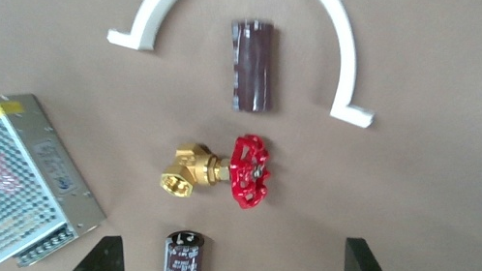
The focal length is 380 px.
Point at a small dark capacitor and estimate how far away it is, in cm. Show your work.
Location: (184, 266)
Edges: (163, 265), (201, 268)
Apparent span = √((201 - 163)² + (268 - 265)²) = 38 px
True span ≈ 2.9 cm
Depth = focal length · true span / apparent span = 380 · 2.9 / 38 = 29.0 cm
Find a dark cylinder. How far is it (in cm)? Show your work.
Location: (253, 67)
Edges: (252, 19), (252, 111)
Apparent span = 111 - 19 = 92 px
True span ≈ 6.2 cm
Depth = focal length · true span / apparent span = 380 · 6.2 / 92 = 25.6 cm
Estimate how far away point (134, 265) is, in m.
0.329
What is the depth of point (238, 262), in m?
0.306
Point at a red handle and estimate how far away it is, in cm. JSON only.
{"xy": [236, 171], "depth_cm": 24.3}
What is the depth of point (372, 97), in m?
0.266
